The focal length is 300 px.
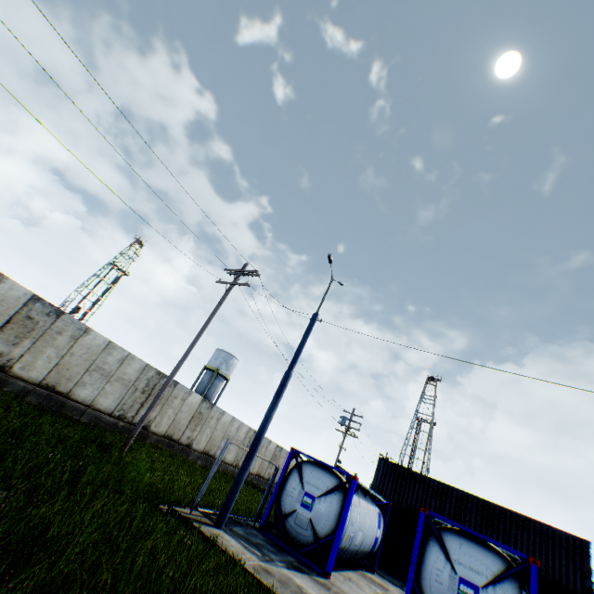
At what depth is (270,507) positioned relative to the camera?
37.2 ft

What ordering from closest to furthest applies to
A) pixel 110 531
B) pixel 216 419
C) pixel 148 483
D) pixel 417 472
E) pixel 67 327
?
pixel 110 531
pixel 148 483
pixel 67 327
pixel 216 419
pixel 417 472

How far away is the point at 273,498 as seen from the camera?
37.7ft

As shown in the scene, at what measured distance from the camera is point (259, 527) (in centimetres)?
1104

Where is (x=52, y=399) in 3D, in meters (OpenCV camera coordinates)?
(-10.47, 4.39, 12.72)

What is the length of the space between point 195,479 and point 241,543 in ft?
19.5

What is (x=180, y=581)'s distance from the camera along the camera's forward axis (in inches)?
169

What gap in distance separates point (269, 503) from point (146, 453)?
19.2 feet

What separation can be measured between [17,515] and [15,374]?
10.6 metres

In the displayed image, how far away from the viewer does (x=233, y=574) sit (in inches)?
226

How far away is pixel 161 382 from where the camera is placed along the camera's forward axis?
16891 mm

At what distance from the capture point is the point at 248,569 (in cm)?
693

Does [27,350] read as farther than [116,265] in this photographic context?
No

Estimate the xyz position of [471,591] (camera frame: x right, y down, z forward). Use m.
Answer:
(4.74, 7.98, 8.04)

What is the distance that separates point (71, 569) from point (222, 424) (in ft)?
61.4

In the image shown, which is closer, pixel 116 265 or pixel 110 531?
pixel 110 531

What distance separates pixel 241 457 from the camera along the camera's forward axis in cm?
2319

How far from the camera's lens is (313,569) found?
9.56m

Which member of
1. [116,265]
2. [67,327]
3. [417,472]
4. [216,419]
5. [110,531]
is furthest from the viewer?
[116,265]

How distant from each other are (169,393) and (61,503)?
13.2 meters

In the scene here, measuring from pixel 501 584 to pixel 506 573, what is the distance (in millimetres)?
309

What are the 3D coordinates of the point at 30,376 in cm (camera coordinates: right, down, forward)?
(-1084, 322, 1206)

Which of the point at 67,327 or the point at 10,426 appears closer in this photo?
the point at 10,426
